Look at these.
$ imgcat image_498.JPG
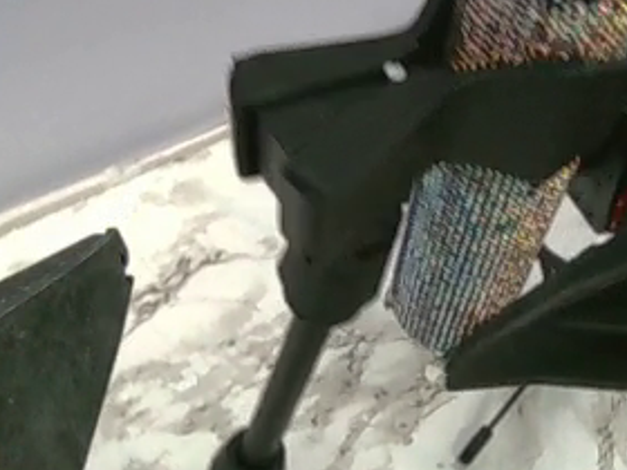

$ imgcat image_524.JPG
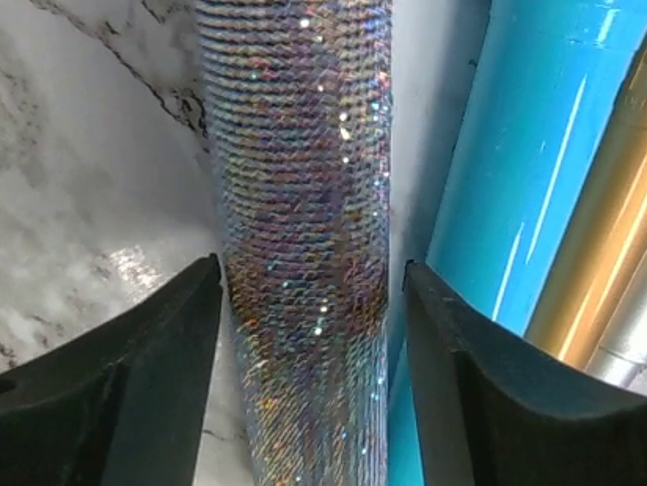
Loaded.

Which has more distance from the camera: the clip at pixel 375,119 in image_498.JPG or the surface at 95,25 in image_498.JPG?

the surface at 95,25 in image_498.JPG

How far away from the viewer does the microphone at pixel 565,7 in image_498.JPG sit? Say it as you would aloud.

seventeen centimetres

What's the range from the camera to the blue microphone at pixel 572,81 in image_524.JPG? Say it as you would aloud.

thirteen centimetres

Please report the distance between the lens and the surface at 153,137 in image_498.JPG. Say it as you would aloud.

fifty-seven centimetres

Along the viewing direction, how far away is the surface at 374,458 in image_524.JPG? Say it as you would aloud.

seventeen centimetres

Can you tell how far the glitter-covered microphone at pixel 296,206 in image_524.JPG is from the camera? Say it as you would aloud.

thirteen centimetres

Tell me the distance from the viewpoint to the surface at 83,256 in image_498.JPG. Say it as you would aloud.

fourteen centimetres

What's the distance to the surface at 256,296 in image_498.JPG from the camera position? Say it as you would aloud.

fifty-two centimetres

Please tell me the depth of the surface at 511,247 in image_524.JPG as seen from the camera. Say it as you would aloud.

fifteen centimetres

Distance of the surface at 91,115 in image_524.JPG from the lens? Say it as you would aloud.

fourteen centimetres

